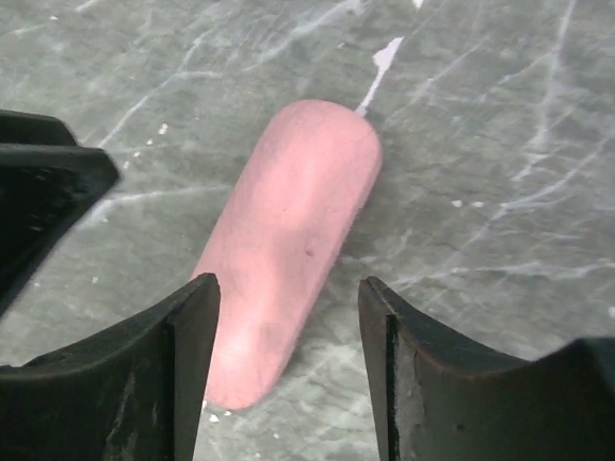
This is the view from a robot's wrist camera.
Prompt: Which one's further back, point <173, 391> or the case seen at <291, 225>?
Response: The case seen at <291, 225>.

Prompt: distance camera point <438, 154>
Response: 22.7 cm.

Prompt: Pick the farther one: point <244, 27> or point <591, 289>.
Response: Point <244, 27>.

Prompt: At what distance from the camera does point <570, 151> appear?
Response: 21.9 cm.

